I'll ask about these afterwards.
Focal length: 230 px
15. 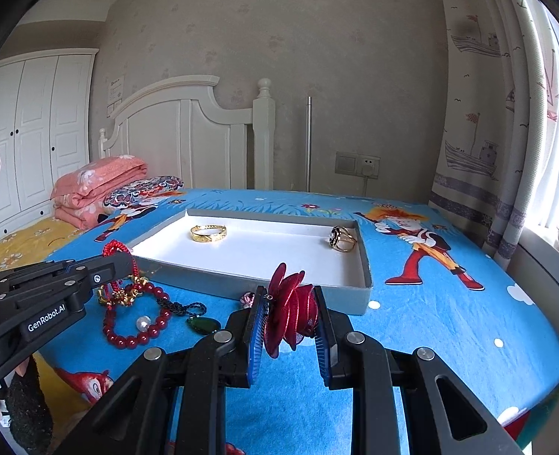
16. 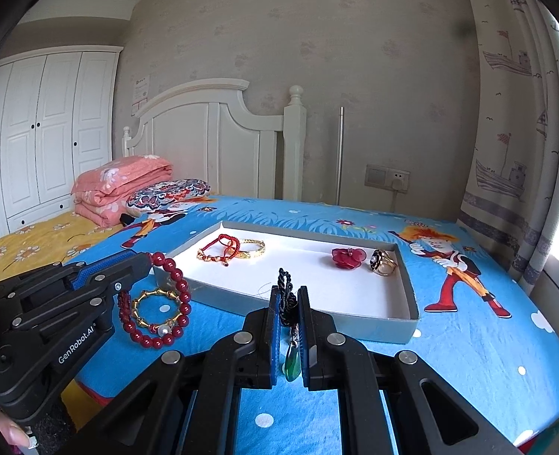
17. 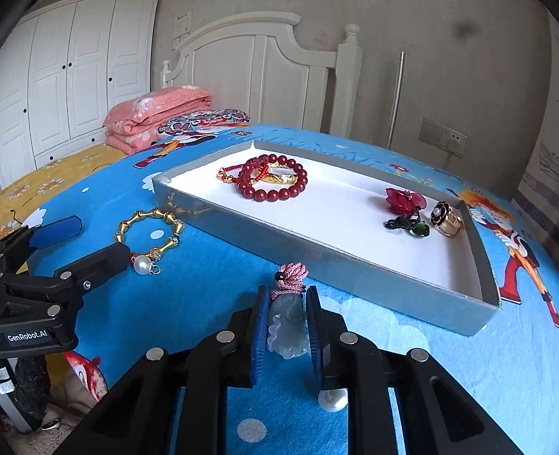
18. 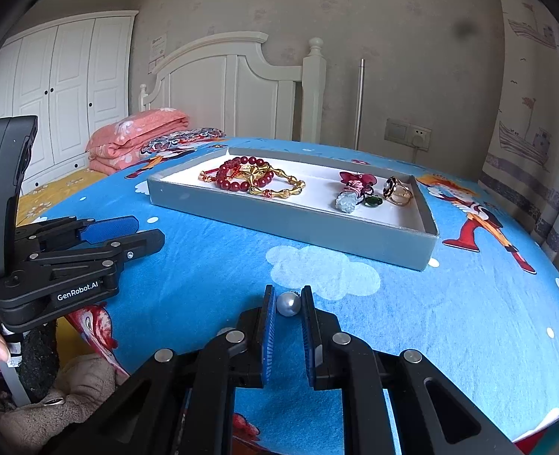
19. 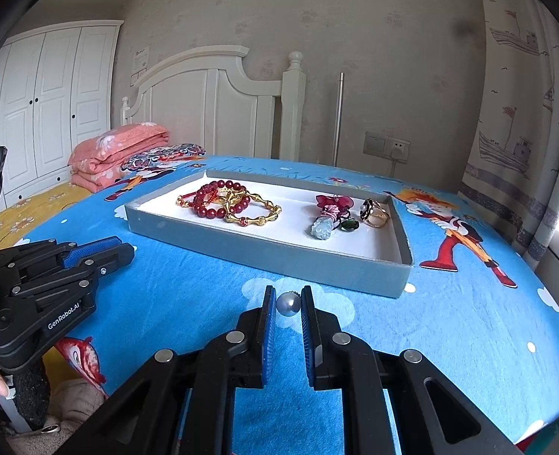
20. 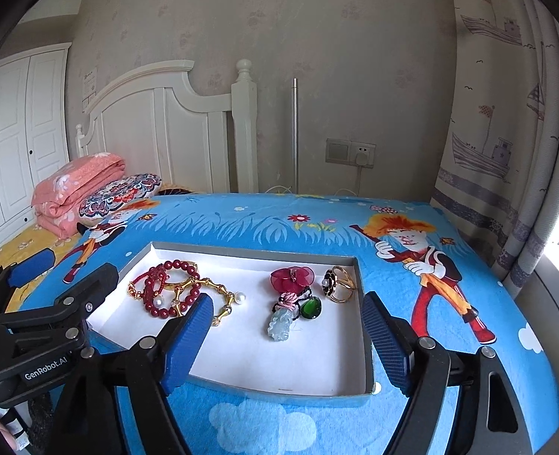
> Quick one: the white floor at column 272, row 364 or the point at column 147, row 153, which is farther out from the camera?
The point at column 147, row 153 is farther.
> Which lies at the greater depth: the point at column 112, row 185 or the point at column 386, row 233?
The more distant is the point at column 112, row 185.
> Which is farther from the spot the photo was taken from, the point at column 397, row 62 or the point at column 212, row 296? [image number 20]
The point at column 397, row 62 is further.
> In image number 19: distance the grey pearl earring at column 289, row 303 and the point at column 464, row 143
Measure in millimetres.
Looks like 889 millimeters.
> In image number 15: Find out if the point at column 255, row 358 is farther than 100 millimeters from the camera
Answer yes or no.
No.
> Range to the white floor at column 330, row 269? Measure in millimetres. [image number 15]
The camera is 263 millimeters from the white floor at column 330, row 269.
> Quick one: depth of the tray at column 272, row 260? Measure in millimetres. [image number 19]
Around 176 millimeters.
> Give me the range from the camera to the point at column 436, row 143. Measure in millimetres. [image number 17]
It's 620 millimeters away.
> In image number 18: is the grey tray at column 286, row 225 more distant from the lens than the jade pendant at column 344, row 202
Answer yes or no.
No.
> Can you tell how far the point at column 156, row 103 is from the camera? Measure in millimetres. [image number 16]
Its depth is about 1173 millimeters.
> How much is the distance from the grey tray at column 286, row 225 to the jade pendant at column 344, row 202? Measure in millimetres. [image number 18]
It comes to 73 millimeters.
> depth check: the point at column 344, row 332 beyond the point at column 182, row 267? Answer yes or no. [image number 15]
No.
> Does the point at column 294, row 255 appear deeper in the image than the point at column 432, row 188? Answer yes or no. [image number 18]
No.
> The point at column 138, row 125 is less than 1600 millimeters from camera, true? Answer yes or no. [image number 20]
Yes.
